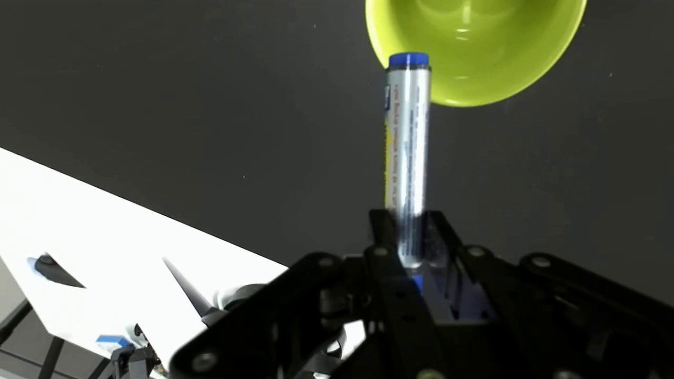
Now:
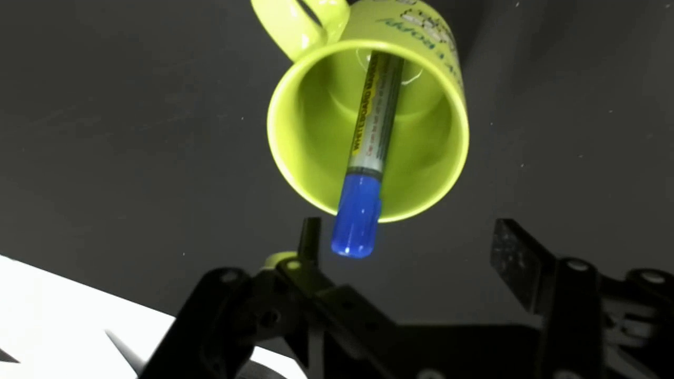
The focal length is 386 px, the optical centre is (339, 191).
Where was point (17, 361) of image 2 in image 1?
[83, 286]
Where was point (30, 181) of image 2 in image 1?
[102, 106]
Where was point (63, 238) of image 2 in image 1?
[131, 166]
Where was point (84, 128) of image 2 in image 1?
[156, 47]
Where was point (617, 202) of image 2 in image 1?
out of view
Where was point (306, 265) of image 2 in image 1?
on the gripper
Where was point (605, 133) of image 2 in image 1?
out of view
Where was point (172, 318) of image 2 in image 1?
[227, 249]
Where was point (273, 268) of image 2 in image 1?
on the gripper
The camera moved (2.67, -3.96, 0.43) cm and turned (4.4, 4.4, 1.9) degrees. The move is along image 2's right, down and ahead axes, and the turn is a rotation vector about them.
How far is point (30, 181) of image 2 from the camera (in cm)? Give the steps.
Match in image 1: (102, 106)
Lens distortion: small
Corrected for the turn = (102, 106) rotated by (-4.4, -4.4, -1.9) degrees = (60, 142)
Parallax in y = 142 − 181 = -39 px
Pixels from centre = 142 − 191 = -49 px
Depth = (focal length × move down − pixels from centre × move ahead) ÷ parallax = (386 × (-3.96) − (-49) × 0.43) ÷ (-39) = (-1528.56 − (-21.07)) ÷ (-39) = -1507.49 ÷ (-39) = 38.7 cm
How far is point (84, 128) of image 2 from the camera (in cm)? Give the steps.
Match in image 1: (156, 47)
Lens distortion: small
Corrected for the turn = (156, 47) rotated by (-4.4, -4.4, -1.9) degrees = (119, 81)
Parallax in y = 81 − 128 = -47 px
Pixels from centre = 81 − 191 = -110 px
Depth = (focal length × move down − pixels from centre × move ahead) ÷ parallax = (386 × (-3.96) − (-110) × 0.43) ÷ (-47) = (-1528.56 − (-47.3)) ÷ (-47) = -1481.26 ÷ (-47) = 31.5 cm
